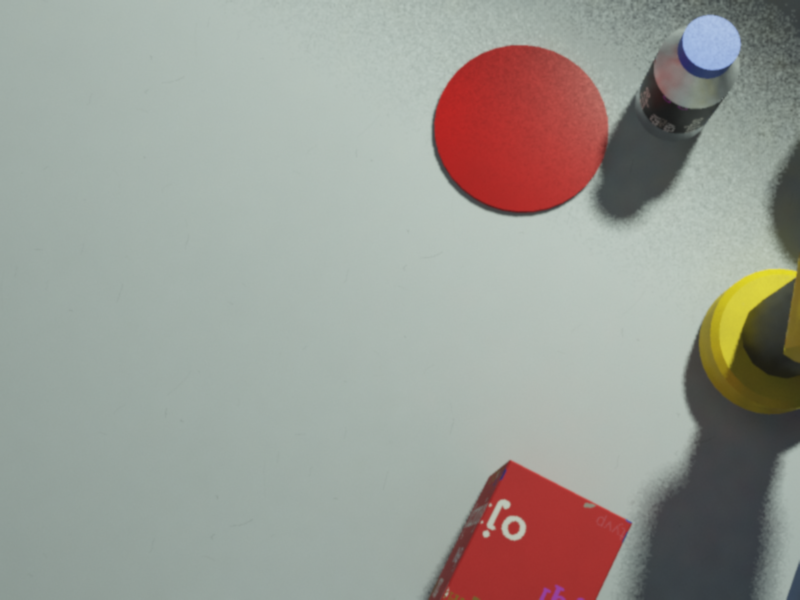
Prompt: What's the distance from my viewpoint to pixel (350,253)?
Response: ~29.8 inches

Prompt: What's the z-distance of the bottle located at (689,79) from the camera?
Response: ~27.3 inches

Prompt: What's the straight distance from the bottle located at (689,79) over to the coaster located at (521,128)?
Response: ~4.4 inches

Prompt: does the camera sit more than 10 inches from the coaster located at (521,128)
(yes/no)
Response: yes

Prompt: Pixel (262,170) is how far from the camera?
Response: ~30.2 inches

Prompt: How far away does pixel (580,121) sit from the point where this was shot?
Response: ~30.3 inches

